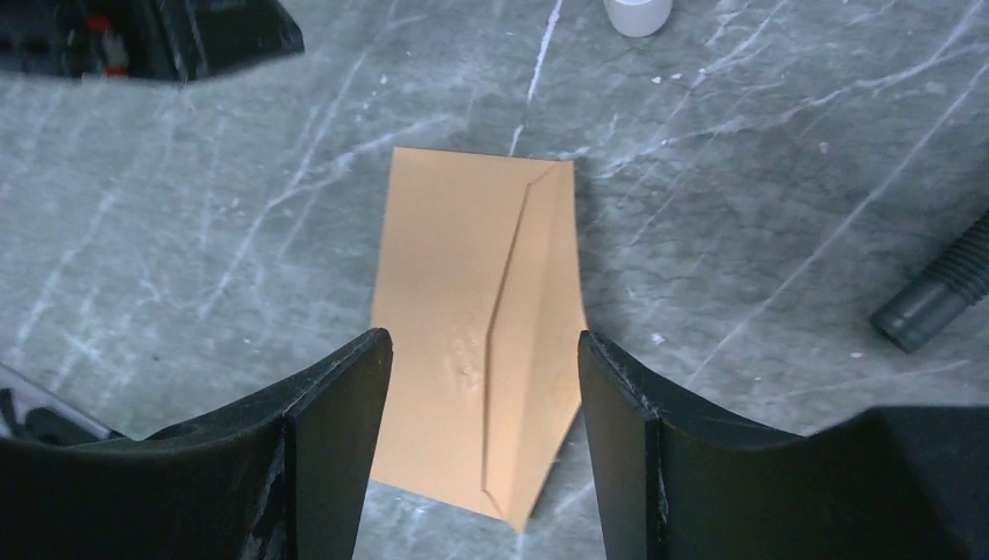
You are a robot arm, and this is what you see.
[request] How far does the hand have to reach forward to get level with the black ribbed hose @ column 949, row 288 (metres)? A rough figure will do. Tell me briefly.
[reply] Approximately 0.06 meters.
[request] distance left right from fingers to the black ribbed hose @ column 949, row 288 (metres)? A rough figure will do. Tell me briefly.
[reply] Approximately 0.21 meters right.
